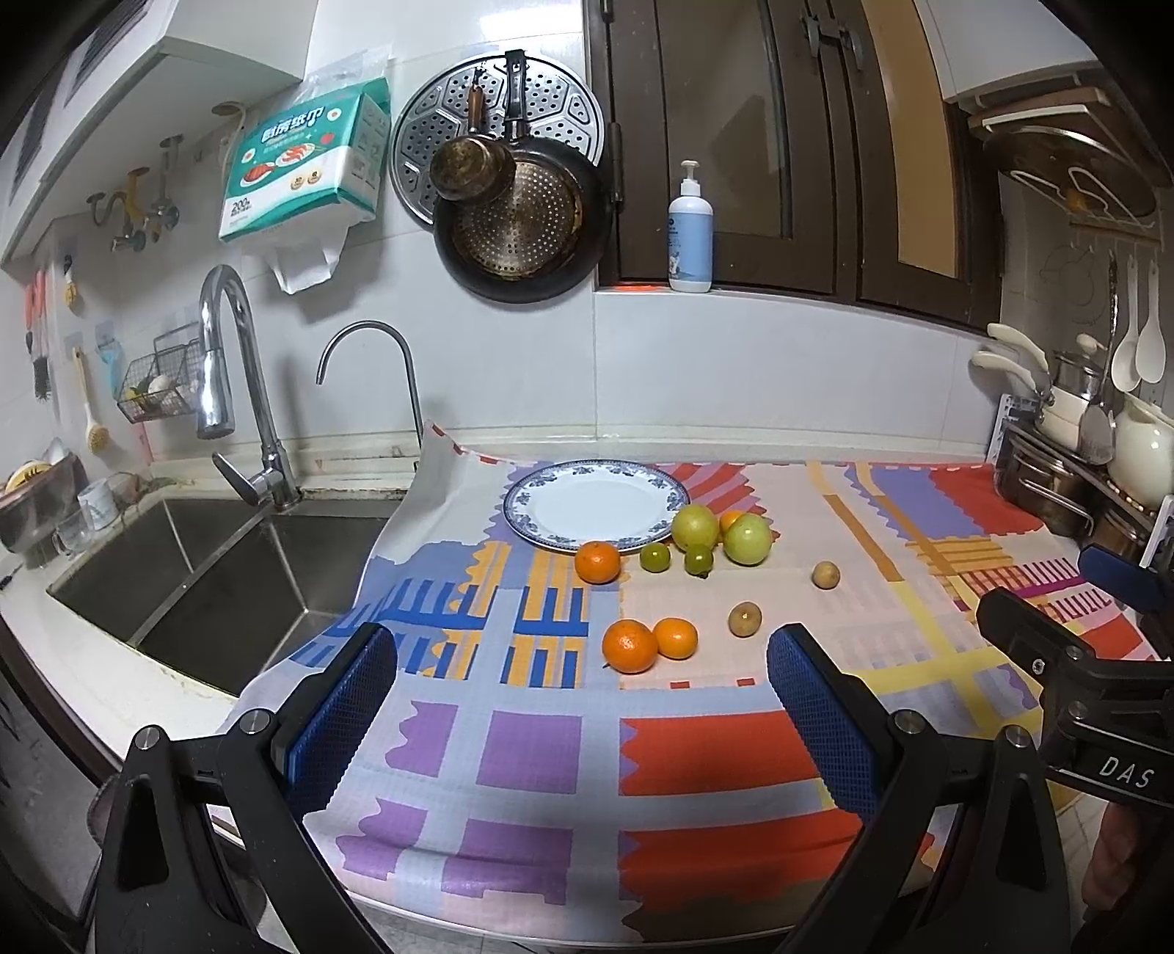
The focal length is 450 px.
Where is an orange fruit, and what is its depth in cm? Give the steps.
Location: (629, 643)
Edge pixels: (602, 646), (657, 646)
Span in the image = 657 - 602 = 55 px
Real span ~ 3.9 cm
Distance = focal length * real span / span in the image = 450 * 3.9 / 55 = 31.9 cm
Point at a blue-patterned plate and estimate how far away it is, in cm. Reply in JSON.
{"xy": [569, 505], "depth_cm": 54.0}
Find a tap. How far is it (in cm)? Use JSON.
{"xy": [213, 398], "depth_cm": 34.1}
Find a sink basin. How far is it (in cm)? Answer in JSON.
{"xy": [218, 588], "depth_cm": 46.8}
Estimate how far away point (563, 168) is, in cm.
42.2
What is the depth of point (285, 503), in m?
0.60
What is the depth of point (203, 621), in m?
0.43
